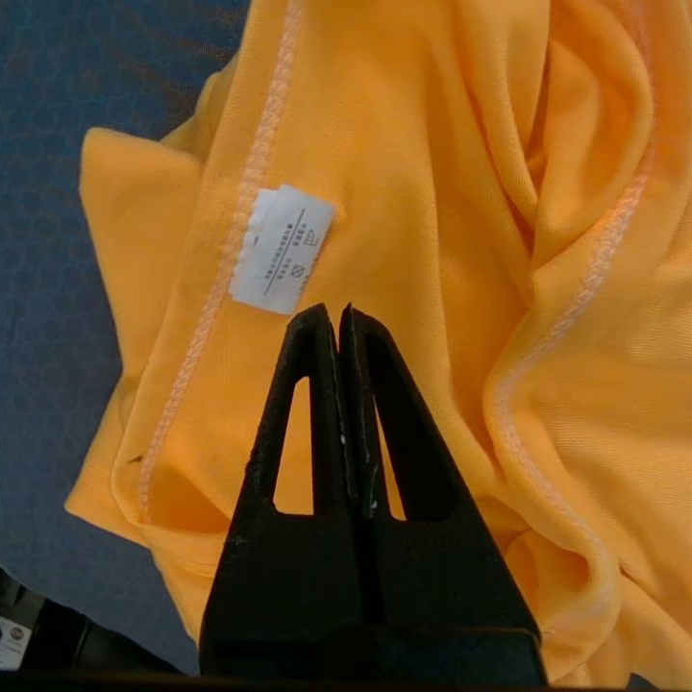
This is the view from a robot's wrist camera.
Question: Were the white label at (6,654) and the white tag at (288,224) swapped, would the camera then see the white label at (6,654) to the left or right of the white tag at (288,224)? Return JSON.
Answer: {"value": "right"}

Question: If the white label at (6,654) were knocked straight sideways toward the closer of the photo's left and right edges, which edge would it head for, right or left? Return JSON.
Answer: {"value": "left"}

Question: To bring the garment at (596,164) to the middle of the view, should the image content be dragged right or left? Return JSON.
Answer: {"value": "left"}

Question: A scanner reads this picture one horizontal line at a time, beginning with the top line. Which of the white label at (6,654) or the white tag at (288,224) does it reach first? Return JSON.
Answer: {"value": "the white tag"}

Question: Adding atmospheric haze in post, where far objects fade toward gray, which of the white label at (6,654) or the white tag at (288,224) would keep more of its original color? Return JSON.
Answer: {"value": "the white tag"}

